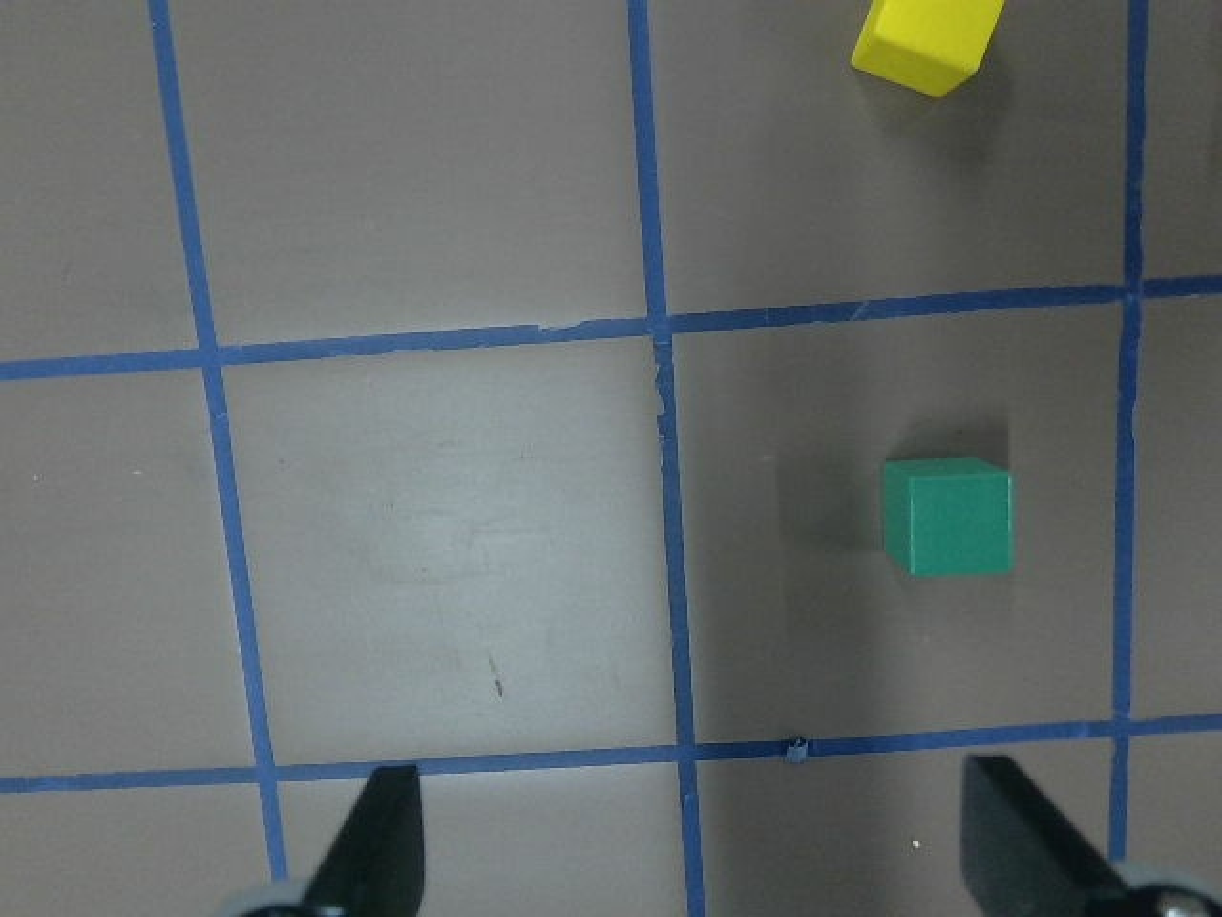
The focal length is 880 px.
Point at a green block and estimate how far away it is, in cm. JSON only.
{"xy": [946, 514], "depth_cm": 42.6}
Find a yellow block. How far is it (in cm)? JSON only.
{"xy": [925, 42], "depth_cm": 39.0}
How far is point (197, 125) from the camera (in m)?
0.45
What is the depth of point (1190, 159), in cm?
43.9
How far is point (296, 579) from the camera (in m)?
0.49
